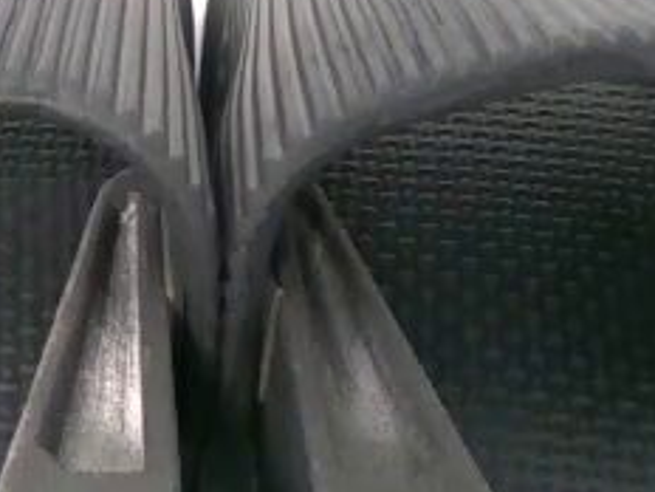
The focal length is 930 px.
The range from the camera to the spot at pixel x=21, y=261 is 105 millimeters.
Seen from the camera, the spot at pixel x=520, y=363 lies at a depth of 113 millimeters.
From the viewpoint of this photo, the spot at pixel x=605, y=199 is 125 millimeters away.
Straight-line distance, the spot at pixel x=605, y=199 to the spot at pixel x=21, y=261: 73 millimeters.
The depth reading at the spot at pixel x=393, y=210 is 118 millimeters.
